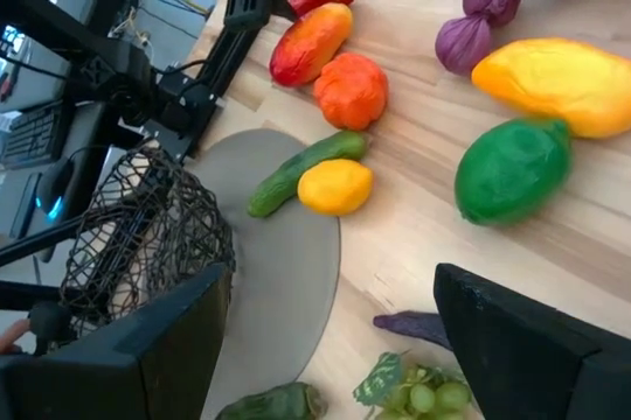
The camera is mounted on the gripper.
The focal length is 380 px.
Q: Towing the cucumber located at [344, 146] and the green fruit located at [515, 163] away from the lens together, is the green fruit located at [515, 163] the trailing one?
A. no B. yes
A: B
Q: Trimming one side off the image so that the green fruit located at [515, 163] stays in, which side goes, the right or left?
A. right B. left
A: B
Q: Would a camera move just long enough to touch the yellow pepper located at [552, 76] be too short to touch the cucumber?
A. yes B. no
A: A
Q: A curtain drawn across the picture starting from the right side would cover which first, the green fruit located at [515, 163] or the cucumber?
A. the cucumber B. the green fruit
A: B
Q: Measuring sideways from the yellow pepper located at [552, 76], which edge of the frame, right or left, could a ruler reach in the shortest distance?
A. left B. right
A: B
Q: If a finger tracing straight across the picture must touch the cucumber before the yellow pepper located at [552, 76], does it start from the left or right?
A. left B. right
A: A
